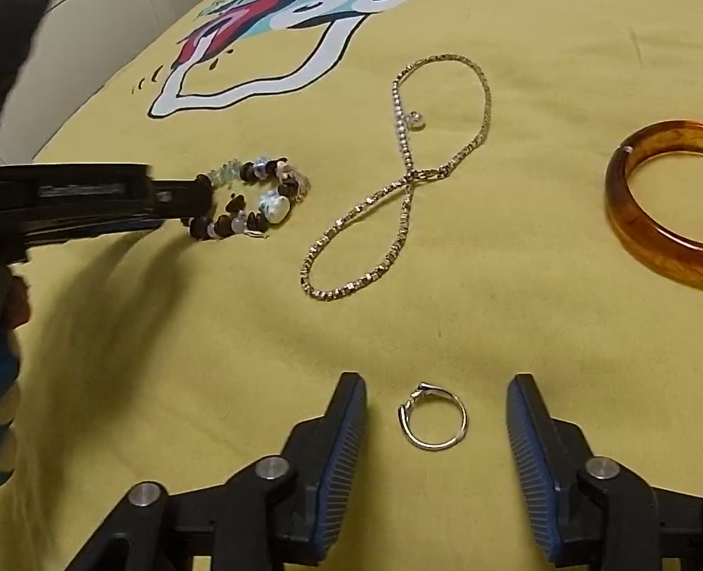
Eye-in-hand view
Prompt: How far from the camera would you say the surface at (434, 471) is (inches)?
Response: 4.3 in

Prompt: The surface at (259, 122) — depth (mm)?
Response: 259 mm

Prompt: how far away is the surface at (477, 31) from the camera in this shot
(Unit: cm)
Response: 24.2 cm

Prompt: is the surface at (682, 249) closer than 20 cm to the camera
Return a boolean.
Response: true

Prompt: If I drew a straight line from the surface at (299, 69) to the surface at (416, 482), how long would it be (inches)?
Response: 11.1 in

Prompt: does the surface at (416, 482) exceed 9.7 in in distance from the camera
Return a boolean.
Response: false

